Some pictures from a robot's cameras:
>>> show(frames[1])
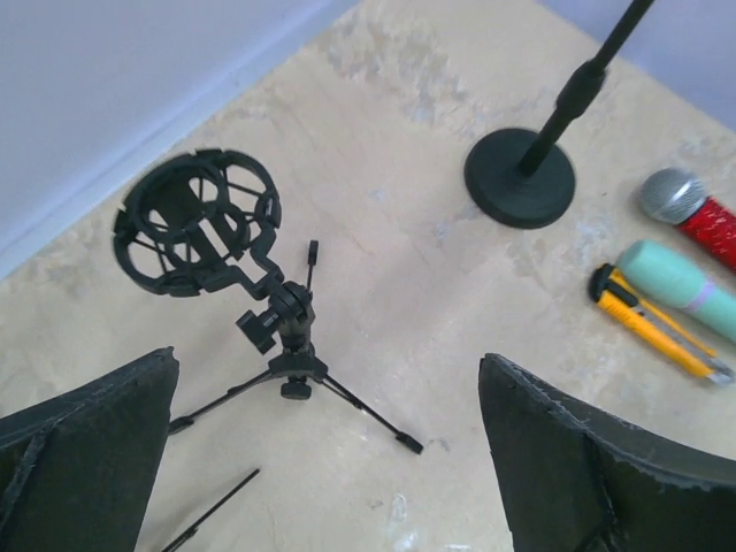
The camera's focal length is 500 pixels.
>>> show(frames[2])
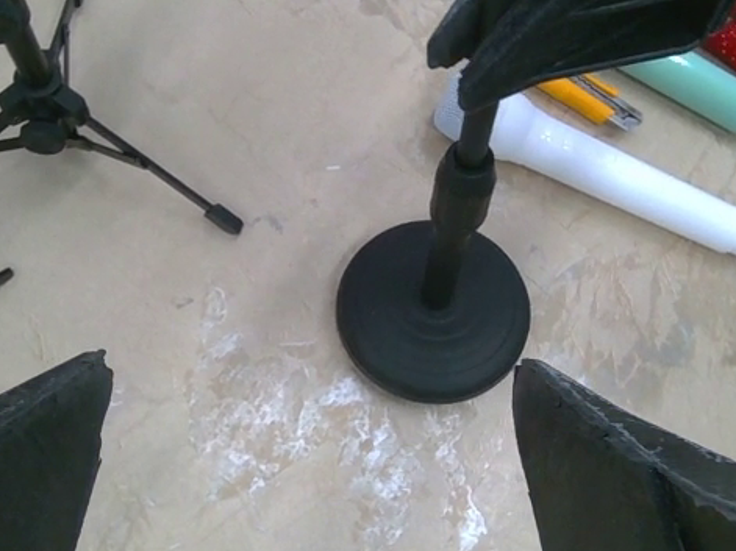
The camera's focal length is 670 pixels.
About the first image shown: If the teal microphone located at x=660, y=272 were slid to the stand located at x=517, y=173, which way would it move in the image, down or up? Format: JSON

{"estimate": "up"}

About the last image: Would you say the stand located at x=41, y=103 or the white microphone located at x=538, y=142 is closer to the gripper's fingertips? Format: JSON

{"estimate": "stand"}

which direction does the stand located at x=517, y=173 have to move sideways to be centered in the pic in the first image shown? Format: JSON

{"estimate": "left"}

